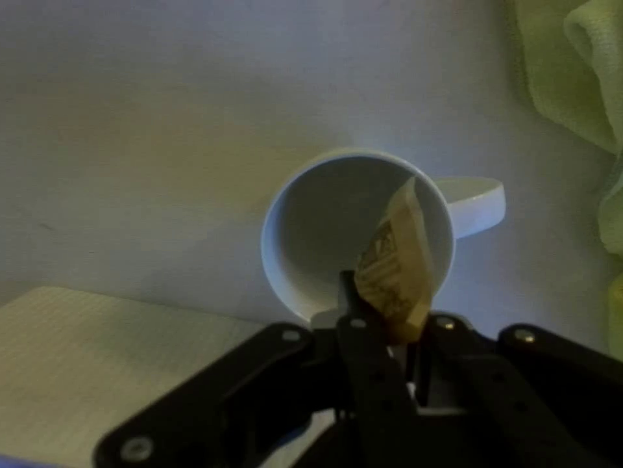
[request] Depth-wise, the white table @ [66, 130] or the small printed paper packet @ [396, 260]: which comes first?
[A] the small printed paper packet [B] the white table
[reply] A
